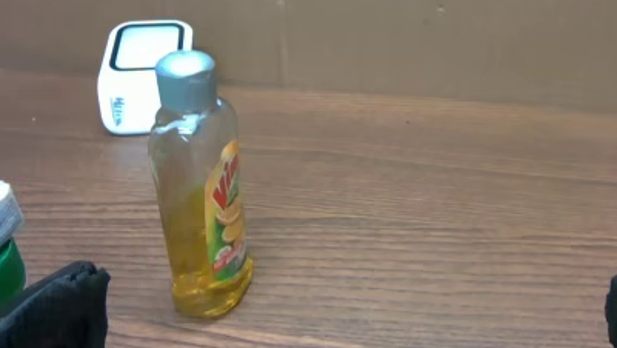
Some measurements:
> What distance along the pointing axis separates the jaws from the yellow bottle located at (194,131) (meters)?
0.168
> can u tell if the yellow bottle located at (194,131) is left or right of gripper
left
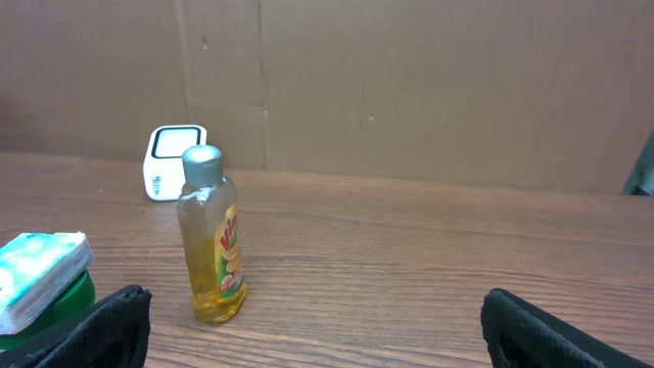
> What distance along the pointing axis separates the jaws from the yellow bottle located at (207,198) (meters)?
0.168
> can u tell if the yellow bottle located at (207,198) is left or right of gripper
left
